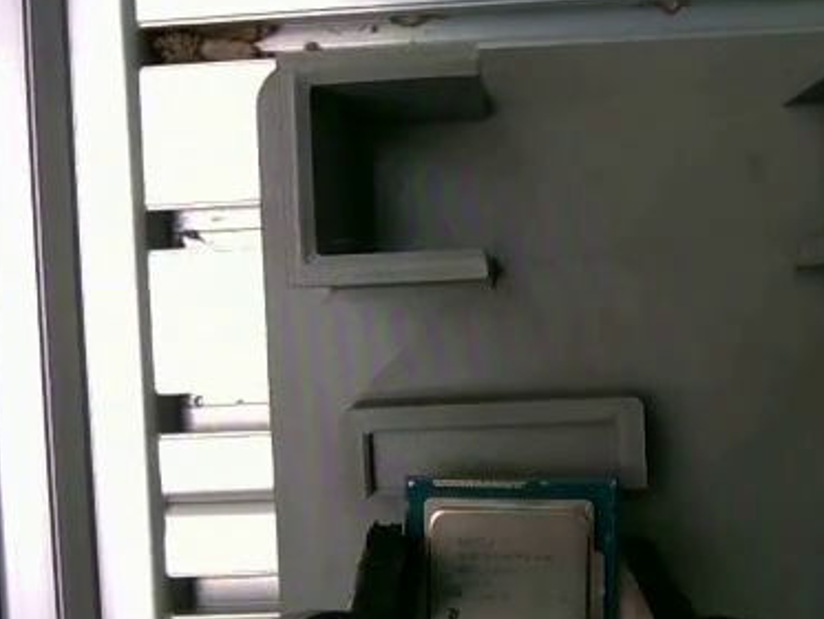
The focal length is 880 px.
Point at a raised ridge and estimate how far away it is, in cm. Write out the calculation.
Location: (502, 445)
Edge pixels: (361, 451), (646, 444)
Size in the image = √((646 - 361)² + (451 - 444)²) = 285 px
Physical size ≈ 5.5 cm
Depth = focal length · physical size / size in the image = 880 · 5.5 / 285 = 17.0 cm
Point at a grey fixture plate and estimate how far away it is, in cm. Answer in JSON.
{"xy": [745, 317], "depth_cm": 17.8}
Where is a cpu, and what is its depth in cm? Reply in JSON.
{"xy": [506, 582], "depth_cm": 15.5}
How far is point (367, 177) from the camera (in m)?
0.178
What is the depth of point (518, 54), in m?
0.180
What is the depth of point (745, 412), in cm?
17.8
